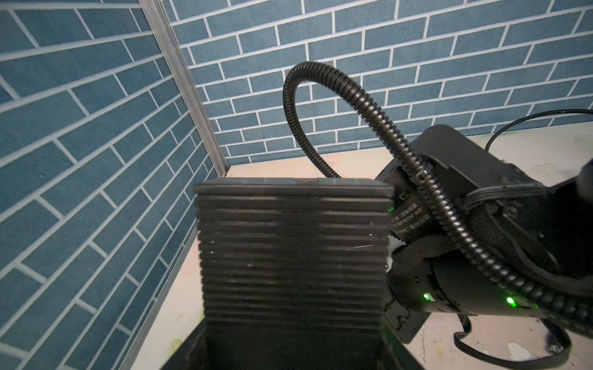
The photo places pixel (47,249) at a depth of 260mm.
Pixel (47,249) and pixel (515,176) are 464mm apart.
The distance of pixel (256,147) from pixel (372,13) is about 413mm.
